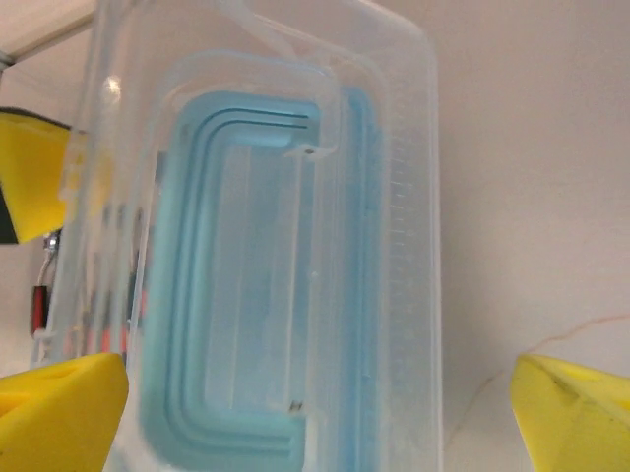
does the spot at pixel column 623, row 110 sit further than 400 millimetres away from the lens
No.

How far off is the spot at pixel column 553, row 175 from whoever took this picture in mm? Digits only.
250

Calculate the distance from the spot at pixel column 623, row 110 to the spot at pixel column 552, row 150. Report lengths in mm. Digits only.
44

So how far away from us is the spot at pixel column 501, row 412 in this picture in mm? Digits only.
239

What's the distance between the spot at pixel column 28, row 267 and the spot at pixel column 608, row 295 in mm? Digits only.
657

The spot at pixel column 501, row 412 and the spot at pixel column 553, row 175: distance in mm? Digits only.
155

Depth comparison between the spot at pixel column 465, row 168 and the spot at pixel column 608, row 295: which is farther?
spot at pixel column 465, row 168

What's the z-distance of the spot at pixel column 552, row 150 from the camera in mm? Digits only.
253

